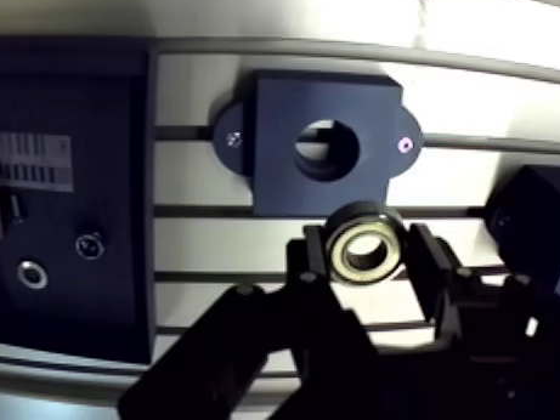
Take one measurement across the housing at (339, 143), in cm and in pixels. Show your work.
True size ≈ 11.9 cm
Endpoints: (213, 143), (423, 143)
Size in the image = 423 − 213 = 210 px
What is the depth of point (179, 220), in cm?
28.2
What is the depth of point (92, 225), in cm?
27.0
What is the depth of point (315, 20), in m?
0.232
